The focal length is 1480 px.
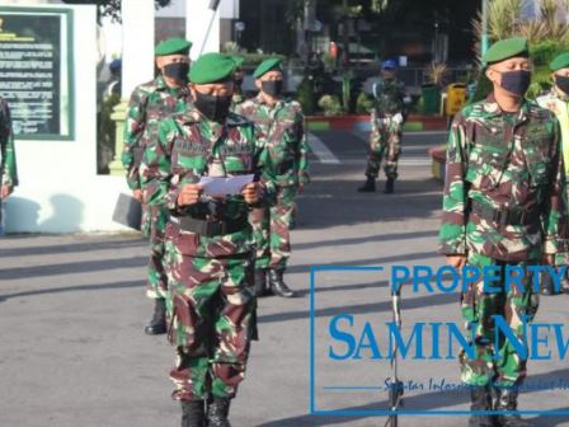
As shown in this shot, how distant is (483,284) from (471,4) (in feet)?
129

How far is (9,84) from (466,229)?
8.75 metres

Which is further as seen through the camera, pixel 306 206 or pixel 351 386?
pixel 306 206

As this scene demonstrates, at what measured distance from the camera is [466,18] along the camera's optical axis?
46649 millimetres

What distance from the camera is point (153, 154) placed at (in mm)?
7615

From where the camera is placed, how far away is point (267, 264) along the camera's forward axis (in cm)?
1181

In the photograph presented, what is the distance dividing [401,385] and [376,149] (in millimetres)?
12963

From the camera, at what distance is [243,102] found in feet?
40.0

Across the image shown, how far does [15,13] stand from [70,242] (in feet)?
7.98

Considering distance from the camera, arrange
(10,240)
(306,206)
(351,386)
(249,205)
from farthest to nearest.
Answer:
(306,206) > (10,240) > (351,386) > (249,205)

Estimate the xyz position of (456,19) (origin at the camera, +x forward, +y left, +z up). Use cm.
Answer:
(4700, -546, 615)

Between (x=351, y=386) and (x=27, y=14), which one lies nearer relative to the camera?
(x=351, y=386)

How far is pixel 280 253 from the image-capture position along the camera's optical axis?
1184 cm

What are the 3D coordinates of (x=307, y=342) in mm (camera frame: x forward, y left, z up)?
(10022, -159, -872)

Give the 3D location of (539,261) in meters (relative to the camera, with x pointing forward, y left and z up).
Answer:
(7.61, -1.31, -0.25)

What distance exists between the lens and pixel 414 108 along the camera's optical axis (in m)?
41.1

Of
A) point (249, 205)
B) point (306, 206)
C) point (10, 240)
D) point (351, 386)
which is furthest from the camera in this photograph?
point (306, 206)

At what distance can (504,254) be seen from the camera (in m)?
7.51

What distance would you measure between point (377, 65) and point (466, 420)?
39.9 meters

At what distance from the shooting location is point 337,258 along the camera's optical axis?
14260mm

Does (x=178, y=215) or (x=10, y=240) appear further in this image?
(x=10, y=240)

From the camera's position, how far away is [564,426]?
311 inches

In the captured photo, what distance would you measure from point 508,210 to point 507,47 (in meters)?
0.87
